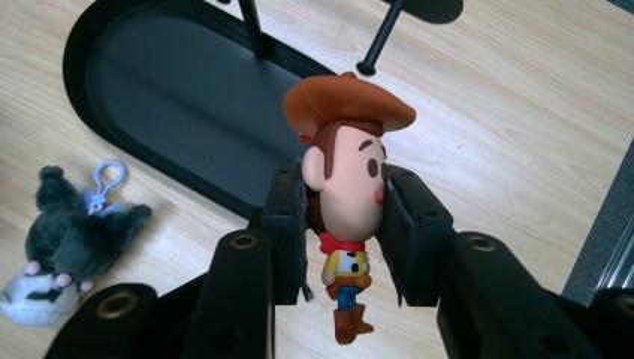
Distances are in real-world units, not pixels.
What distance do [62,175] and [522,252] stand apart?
43.3 cm

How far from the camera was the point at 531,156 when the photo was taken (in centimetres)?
32.7

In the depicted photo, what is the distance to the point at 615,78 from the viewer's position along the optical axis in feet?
1.10

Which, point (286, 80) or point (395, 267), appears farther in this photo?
point (286, 80)

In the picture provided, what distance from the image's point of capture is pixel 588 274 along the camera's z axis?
976 mm

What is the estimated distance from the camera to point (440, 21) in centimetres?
33.2

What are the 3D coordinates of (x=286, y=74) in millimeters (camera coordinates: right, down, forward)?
(-29, -103, 318)

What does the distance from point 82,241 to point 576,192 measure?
1.509 ft

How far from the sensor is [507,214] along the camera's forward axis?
32.2cm

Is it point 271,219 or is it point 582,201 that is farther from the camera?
point 582,201

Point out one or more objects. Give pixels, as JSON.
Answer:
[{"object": "black hook rack", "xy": [379, 38]}]

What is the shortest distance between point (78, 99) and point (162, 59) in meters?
0.09

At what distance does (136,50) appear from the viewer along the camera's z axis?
0.31 m

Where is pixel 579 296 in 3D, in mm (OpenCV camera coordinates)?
(792, 355, 972)

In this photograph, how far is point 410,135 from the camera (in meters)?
0.32

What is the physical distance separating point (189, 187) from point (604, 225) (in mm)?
1218

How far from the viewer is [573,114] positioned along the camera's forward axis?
331mm

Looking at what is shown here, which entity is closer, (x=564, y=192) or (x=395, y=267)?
(x=395, y=267)
